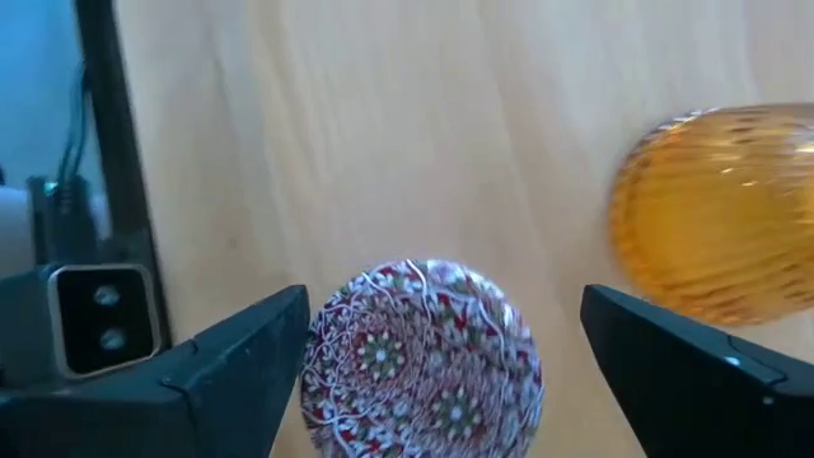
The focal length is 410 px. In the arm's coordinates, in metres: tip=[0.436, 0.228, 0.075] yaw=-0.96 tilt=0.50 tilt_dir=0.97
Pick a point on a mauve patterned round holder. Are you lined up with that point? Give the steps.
Mauve patterned round holder: at (424, 360)
Going straight down, the gripper lands at: (454, 298)
Gap right in the image ≈ -0.007 m
Gap up in the image ≈ -0.015 m
Image right, in the arm's axes = (cos(yaw), sin(yaw)) = (cos(-0.96), sin(-0.96)) = (0.574, -0.819)
Image up, in the arm's axes = (-sin(yaw), cos(yaw)) = (0.819, 0.574)
Move = gap right × image right + gap up × image up = -0.007 × (0.574, -0.819) + (-0.015) × (0.819, 0.574) = (-0.016, -0.003) m
New position = tip + move = (0.436, 0.228) + (-0.016, -0.003) = (0.420, 0.225) m
Length of the move = √((-0.016)² + (-0.003)²) = 0.016 m
Lined up (within 0.02 m)? 0.016 < 0.02, so yes
